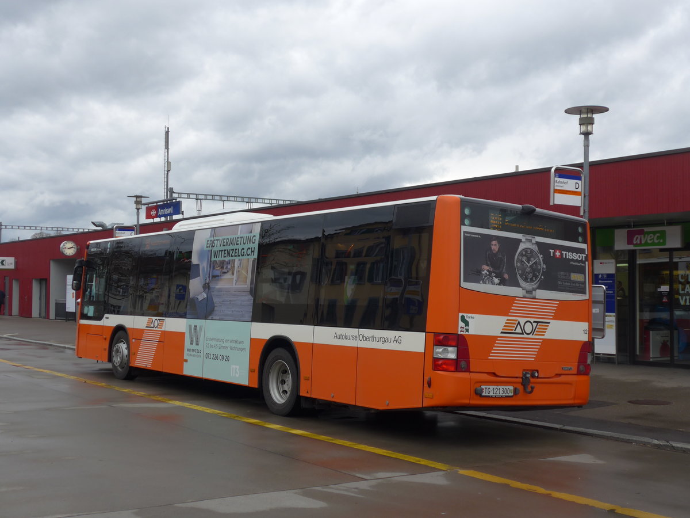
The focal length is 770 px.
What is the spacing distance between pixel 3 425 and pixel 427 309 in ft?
18.6

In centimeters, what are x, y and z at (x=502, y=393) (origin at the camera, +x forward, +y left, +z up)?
(928, -190, -161)

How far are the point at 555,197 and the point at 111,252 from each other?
31.5 ft

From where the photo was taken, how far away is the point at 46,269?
156 ft

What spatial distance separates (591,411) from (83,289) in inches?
466

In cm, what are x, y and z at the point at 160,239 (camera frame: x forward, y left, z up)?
(1524, 365, 38)

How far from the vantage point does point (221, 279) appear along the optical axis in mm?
13164

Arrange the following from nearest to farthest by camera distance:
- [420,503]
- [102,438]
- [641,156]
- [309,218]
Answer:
[420,503], [102,438], [309,218], [641,156]

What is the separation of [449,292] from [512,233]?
4.40ft

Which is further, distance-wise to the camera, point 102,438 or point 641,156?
point 641,156

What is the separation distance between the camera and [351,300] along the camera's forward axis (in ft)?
33.7

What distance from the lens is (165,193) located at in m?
66.3

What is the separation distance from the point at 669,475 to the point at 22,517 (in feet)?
20.2

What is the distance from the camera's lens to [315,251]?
11.1 m

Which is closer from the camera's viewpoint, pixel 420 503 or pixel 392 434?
pixel 420 503

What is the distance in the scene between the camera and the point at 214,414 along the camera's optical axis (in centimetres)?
1167

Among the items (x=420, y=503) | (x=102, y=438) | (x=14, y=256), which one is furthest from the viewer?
(x=14, y=256)

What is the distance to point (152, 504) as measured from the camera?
6.21 metres

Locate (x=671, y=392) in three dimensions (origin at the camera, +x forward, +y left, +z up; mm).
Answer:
(13953, -5905, -2415)

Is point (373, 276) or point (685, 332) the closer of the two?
point (373, 276)

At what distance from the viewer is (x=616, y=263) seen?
62.6ft

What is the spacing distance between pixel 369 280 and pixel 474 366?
1.81 meters

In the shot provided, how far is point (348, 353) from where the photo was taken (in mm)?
10172
